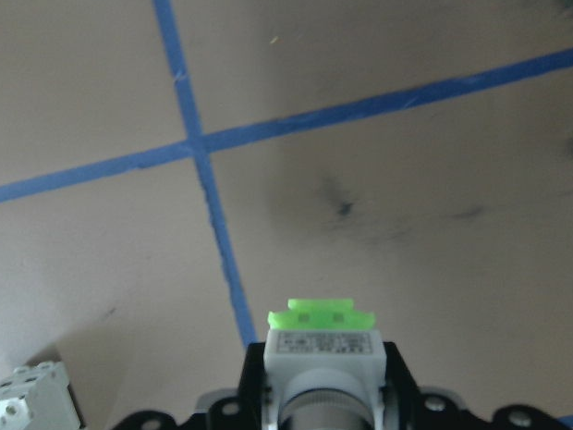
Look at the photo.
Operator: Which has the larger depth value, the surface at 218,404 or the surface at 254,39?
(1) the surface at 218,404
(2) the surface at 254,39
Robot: (2)
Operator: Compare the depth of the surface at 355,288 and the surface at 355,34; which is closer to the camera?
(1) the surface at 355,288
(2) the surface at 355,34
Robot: (2)
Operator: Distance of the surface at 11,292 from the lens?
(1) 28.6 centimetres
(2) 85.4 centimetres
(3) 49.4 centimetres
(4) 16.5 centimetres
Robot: (1)
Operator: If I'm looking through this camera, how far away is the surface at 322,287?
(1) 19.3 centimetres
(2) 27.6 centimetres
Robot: (2)
